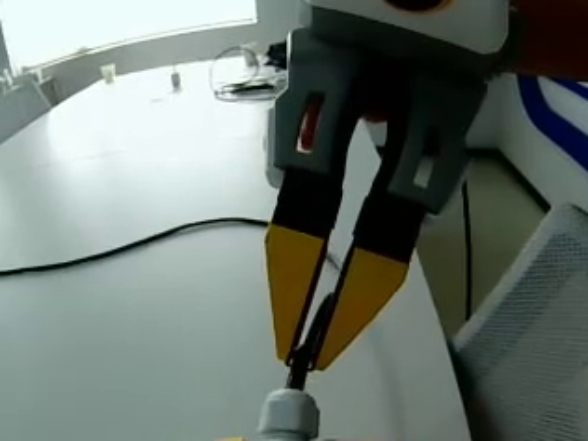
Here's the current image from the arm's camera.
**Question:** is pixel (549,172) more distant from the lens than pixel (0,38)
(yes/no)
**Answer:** No

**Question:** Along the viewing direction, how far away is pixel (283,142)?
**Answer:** 5.9 inches

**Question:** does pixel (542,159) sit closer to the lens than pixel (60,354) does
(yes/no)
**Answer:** No

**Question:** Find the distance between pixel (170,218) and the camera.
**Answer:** 21.3 inches

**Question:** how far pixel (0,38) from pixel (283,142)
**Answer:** 127.6 inches

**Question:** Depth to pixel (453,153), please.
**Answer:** 5.7 inches

